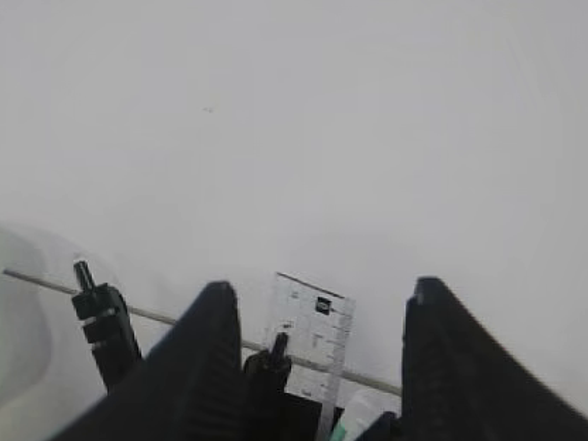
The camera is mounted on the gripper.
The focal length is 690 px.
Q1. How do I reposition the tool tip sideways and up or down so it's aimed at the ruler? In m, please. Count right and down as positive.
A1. (0.00, 0.06)

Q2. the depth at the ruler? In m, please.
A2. 0.22

